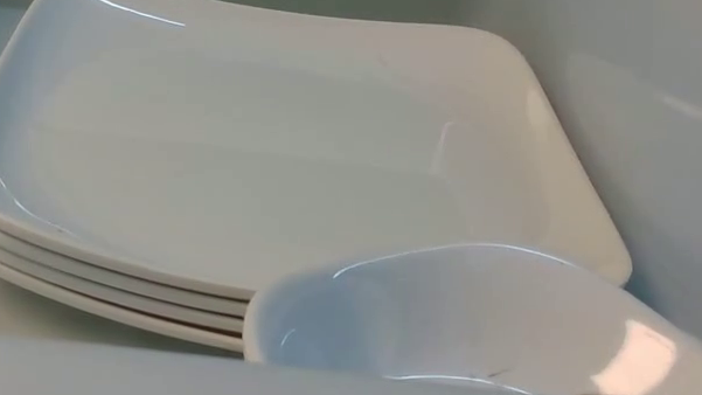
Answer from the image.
Calculate the distance from pixel <95, 208> to pixel <35, 306>. Give it in centimeters.
4.1
Estimate the distance between the camera and pixel <154, 151>. Give it in centimeters.
41.2
please estimate depth for pixel <332, 221>
Give it in centimeters.
39.8
need distance pixel <695, 89> to pixel <332, 221>
Give it in centimeters.
13.5
Depth estimate for pixel <18, 210>, please. Give it in centimeters.
34.7
Depth of pixel <95, 208> from the viewer in centimeters?
37.0
